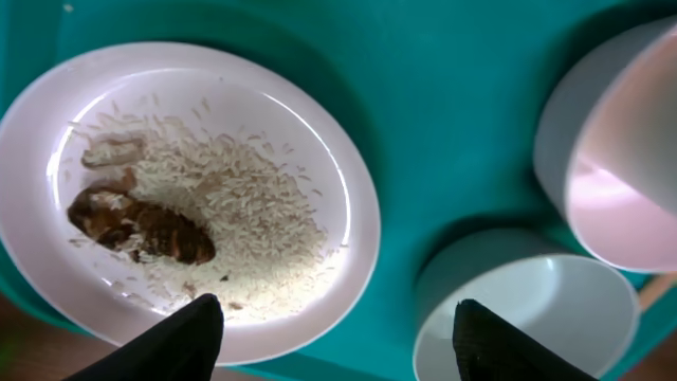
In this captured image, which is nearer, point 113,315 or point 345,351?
point 113,315

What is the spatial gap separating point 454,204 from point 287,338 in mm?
129

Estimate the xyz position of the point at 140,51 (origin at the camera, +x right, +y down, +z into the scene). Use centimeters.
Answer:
(-8.5, -6.0, 14.5)

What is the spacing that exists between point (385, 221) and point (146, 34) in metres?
0.15

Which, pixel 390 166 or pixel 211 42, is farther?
pixel 390 166

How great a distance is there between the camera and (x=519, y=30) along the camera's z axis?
0.16m

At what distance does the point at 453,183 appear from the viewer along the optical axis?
0.618ft

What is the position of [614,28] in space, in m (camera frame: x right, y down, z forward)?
(0.128, -0.077, 0.159)

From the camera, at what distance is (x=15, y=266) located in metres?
0.17

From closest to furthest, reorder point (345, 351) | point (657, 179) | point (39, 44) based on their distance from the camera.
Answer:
point (657, 179), point (39, 44), point (345, 351)

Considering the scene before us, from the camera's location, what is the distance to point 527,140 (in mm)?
180

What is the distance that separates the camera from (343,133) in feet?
0.51

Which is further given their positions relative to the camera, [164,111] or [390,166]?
[390,166]

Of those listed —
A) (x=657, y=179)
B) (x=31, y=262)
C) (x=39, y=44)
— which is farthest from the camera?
(x=31, y=262)

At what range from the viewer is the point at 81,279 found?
0.624 feet

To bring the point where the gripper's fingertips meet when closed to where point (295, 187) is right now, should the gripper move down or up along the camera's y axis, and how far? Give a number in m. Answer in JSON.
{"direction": "up", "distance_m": 0.036}

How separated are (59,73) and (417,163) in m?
0.16

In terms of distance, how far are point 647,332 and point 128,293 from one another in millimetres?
346

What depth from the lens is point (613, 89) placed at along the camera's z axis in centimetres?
12.1

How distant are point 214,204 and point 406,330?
15.3 centimetres

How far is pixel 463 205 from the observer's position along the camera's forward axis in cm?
19.5

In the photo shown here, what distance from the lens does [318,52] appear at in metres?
0.16

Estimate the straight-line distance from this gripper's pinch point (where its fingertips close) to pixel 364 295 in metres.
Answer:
0.13

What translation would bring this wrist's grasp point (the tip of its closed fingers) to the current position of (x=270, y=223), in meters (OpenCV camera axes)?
(-0.036, -0.017, 0.086)

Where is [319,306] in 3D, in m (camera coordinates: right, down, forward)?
(-0.012, 0.068, 0.205)

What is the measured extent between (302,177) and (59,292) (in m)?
0.15

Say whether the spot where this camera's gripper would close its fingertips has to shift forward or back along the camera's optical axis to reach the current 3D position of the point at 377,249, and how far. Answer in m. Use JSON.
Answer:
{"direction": "forward", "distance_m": 0.084}
